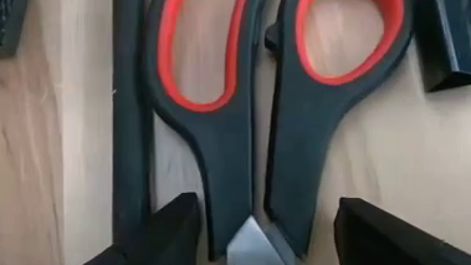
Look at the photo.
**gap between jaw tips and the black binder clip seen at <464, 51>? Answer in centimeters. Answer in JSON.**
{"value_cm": 6.5}

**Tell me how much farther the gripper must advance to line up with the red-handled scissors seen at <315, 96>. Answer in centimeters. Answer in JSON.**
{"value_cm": 0.6}

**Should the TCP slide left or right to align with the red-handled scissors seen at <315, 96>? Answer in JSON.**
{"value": "right"}

